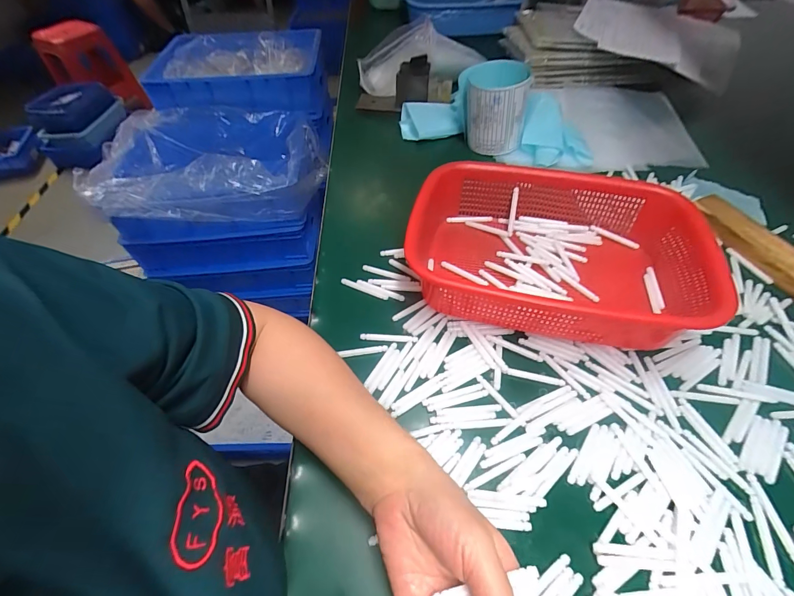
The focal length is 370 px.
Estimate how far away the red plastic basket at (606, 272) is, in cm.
40.3
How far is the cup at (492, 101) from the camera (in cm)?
58.1
